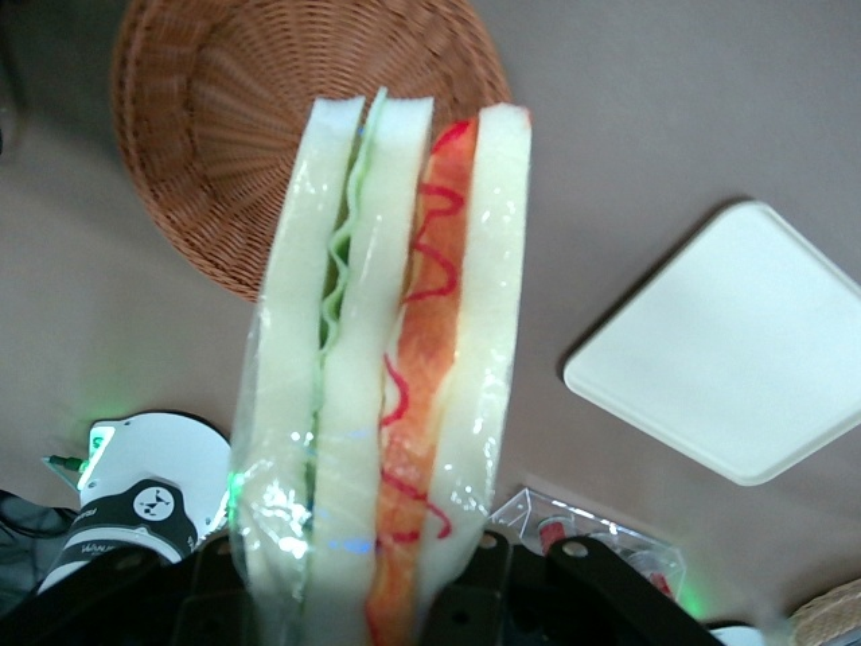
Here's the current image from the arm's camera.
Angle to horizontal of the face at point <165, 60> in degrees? 54 degrees
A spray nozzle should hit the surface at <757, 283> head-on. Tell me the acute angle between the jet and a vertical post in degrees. 1 degree
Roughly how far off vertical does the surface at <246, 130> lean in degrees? 88 degrees
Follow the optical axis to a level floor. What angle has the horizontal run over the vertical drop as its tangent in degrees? 35 degrees
